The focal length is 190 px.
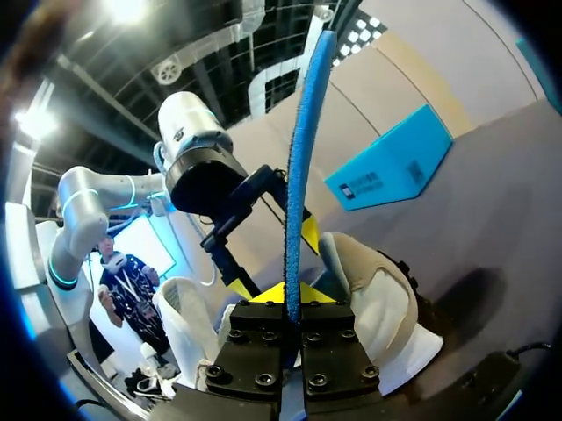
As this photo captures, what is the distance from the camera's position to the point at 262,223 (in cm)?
163.3

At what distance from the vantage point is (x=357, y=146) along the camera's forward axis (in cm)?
175.4

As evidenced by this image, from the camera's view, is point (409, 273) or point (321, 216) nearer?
point (409, 273)

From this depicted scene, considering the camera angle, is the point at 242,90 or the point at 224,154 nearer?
the point at 224,154

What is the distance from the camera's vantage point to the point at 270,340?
6.3 cm

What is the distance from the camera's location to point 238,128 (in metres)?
1.648

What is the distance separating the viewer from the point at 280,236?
64.74 inches

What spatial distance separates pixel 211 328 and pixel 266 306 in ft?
0.280

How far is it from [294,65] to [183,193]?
5.925 m

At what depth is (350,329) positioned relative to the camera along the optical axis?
0.232ft

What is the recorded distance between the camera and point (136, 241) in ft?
4.667

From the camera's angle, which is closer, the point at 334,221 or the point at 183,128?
the point at 183,128

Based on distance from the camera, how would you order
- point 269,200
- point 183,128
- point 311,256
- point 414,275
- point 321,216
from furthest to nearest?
point 321,216
point 269,200
point 311,256
point 183,128
point 414,275

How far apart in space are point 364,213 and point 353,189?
0.083 meters

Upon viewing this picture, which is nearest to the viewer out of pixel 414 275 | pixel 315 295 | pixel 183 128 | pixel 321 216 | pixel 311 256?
pixel 315 295

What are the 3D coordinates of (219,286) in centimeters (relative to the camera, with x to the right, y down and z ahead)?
(-75.5, 72.5, 169.4)

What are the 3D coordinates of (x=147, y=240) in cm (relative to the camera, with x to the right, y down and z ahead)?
(-154.7, 26.4, 149.0)

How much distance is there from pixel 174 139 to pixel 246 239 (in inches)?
60.64

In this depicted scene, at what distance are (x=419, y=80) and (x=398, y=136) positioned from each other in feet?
6.983

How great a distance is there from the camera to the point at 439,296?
121mm

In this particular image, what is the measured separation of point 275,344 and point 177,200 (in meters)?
0.151

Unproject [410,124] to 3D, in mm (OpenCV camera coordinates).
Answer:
(275, -214, 333)

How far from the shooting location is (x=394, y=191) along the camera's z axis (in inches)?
14.82
